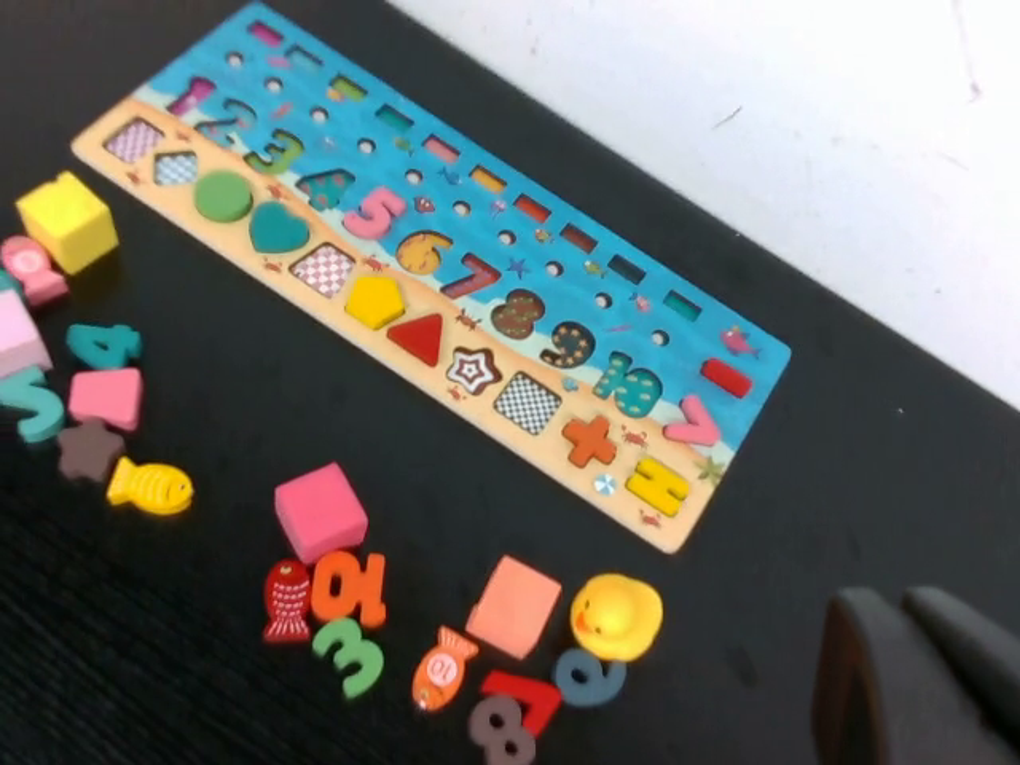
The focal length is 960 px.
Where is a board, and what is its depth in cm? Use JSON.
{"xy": [721, 360], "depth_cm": 66.5}
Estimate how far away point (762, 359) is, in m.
0.675
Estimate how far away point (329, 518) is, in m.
0.510
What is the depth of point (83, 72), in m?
0.644
